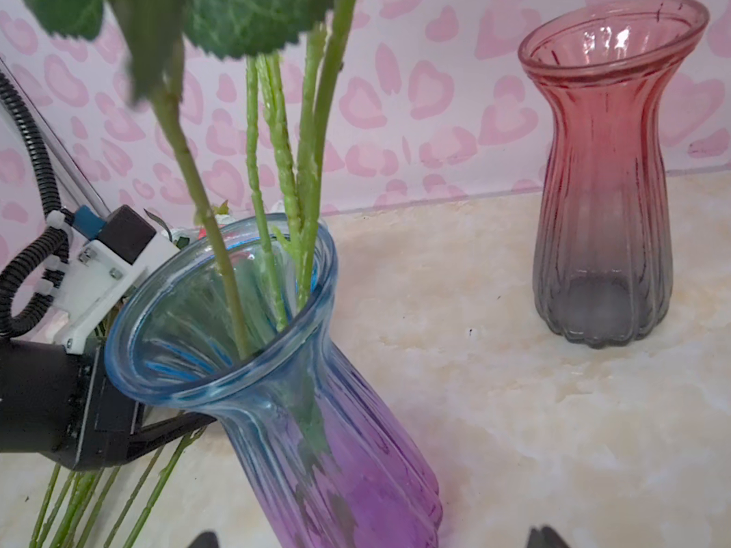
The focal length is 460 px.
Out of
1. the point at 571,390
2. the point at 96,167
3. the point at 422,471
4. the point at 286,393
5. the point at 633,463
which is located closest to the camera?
the point at 286,393

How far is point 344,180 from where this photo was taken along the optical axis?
0.670 meters

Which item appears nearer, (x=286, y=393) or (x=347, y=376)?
(x=286, y=393)

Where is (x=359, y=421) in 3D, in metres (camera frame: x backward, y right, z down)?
(-0.227, -0.003, 0.069)

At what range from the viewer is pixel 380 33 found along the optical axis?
538 millimetres

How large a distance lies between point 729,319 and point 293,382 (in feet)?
1.178

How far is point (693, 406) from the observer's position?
313 millimetres

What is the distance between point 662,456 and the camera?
29.5cm

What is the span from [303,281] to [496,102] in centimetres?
43.4

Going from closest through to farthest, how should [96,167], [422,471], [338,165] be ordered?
[422,471] < [338,165] < [96,167]

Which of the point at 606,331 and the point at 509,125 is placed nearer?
the point at 606,331

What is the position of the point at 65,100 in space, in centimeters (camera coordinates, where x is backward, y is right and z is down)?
(-72.9, -46.5, -25.1)

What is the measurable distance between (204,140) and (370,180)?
261mm

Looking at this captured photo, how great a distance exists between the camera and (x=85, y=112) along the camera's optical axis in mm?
732

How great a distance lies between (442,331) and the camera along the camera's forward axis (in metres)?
0.438

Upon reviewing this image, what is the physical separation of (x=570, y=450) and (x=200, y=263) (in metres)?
0.272

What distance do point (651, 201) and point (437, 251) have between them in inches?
9.85

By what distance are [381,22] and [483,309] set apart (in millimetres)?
325

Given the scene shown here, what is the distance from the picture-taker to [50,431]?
9.78 inches

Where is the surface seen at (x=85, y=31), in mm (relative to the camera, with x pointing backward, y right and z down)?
(-91, -54, -44)

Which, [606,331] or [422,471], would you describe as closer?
[422,471]

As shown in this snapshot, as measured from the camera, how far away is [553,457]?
31.8 cm

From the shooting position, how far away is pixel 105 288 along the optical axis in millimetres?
271
